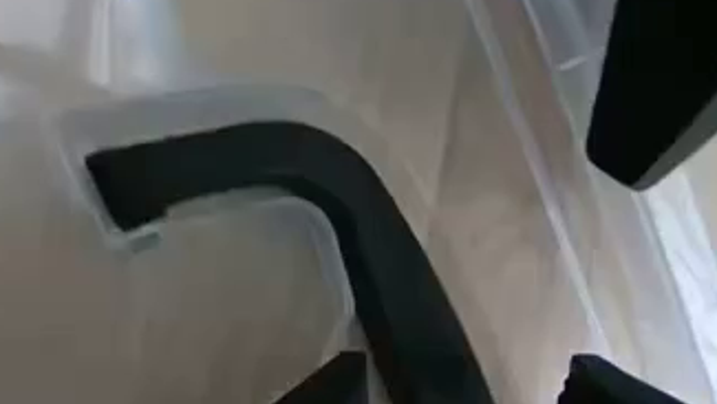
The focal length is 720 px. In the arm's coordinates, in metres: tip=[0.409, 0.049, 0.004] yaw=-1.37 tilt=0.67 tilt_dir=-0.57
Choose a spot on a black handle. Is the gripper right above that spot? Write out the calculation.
Black handle: at (389, 281)
Where the gripper would land: (433, 376)
Offset right in the picture ≈ -0.008 m
Offset up in the picture ≈ 0.016 m
Picture right, in the arm's axes = (cos(yaw), sin(yaw)) = (cos(-1.37), sin(-1.37)) = (0.199, -0.980)
Picture up, in the arm's axes = (-sin(yaw), cos(yaw)) = (0.980, 0.199)
Move = offset right * picture right + offset up * picture up = -0.008 * (0.199, -0.980) + 0.016 * (0.980, 0.199) = (0.014, 0.011) m
Target = tip + move = (0.409, 0.049) + (0.014, 0.011) = (0.423, 0.060) m
Distance to move = sqrt(0.014^2 + 0.011^2) = 0.018 m
Lined up (within 0.02 m)? 0.018 < 0.02, so yes
